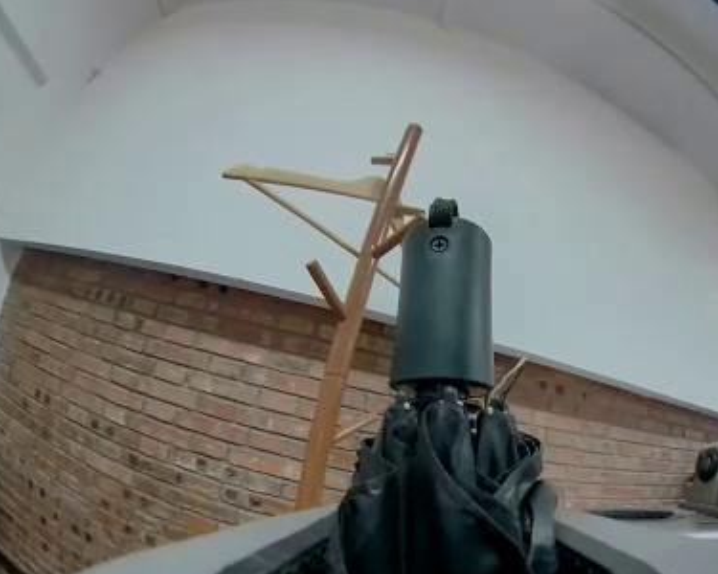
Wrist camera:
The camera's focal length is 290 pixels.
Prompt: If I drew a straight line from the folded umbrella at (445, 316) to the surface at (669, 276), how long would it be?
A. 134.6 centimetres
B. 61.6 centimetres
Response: A

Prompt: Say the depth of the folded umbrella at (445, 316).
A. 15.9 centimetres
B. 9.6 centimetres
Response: B

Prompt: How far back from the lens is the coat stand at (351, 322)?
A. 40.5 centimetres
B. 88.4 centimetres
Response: A

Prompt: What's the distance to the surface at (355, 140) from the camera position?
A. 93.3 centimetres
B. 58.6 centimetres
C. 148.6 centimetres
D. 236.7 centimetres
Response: A

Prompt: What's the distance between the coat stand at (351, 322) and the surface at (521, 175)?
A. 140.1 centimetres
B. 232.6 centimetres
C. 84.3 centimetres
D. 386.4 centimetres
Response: C

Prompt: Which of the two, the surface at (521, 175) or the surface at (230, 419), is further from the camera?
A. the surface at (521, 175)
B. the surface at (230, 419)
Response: A

